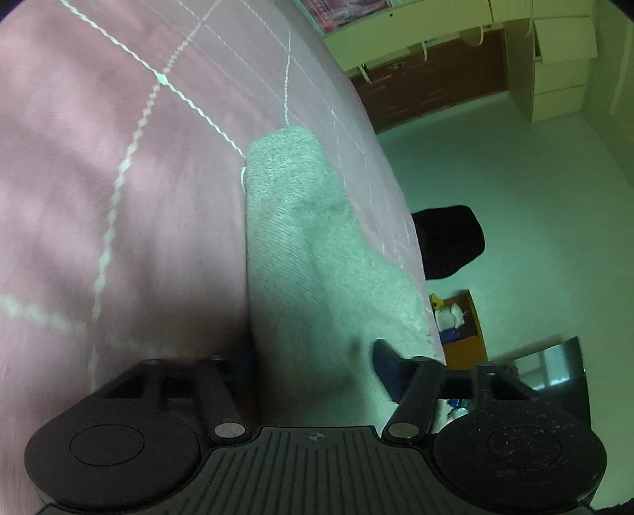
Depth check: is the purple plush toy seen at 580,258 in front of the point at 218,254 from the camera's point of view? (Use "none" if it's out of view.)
none

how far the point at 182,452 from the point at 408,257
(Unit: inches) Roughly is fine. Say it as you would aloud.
Twenty-seven inches.

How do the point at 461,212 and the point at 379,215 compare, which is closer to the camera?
The point at 379,215.

